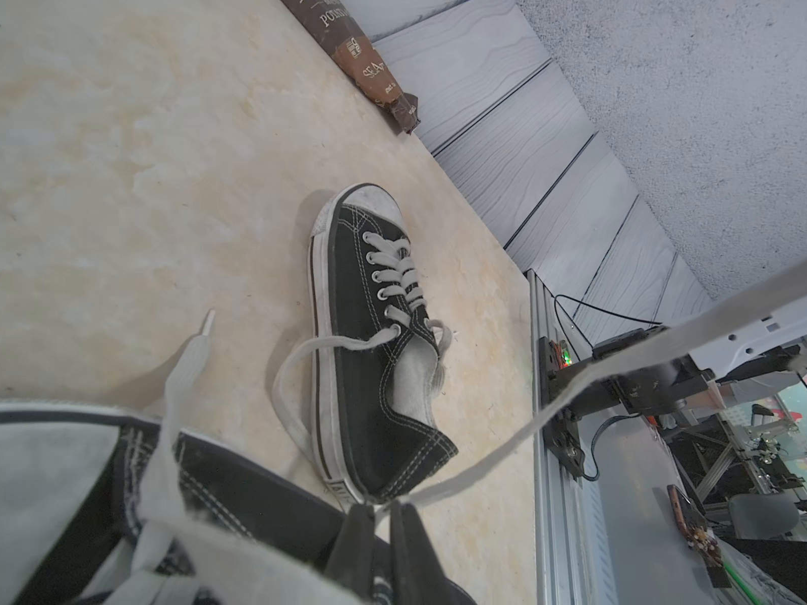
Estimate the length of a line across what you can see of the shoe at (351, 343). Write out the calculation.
Real size ≈ 16.7 cm
Edge pixels: (310, 243), (411, 488)
Apparent size = √((411 - 310)² + (488 - 243)²) = 265 px
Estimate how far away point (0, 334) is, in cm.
12.7
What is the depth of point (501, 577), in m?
0.248
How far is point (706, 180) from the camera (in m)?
0.538
